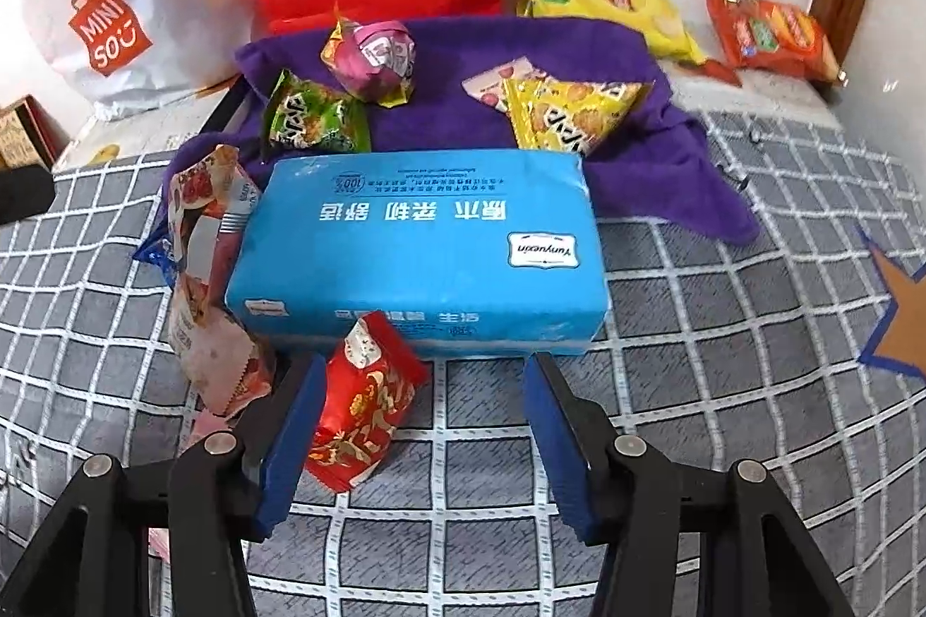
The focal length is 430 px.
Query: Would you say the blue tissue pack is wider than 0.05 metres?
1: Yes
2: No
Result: 1
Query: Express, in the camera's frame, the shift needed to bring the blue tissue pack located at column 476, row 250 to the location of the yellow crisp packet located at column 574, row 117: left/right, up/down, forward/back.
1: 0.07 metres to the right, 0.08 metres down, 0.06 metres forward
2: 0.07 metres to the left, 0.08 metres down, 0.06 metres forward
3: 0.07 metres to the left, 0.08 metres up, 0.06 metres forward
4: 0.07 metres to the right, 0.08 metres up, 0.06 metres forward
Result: 4
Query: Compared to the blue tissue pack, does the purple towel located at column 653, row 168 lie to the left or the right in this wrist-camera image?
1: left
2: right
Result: 2
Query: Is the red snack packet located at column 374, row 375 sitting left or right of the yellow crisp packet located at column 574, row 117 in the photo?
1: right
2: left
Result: 2
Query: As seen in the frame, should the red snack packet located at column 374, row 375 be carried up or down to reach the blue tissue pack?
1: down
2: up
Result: 2
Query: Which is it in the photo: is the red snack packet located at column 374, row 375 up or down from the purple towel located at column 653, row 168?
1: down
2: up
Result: 1
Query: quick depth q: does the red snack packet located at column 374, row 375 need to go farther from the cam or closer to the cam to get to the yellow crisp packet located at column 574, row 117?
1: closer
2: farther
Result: 2
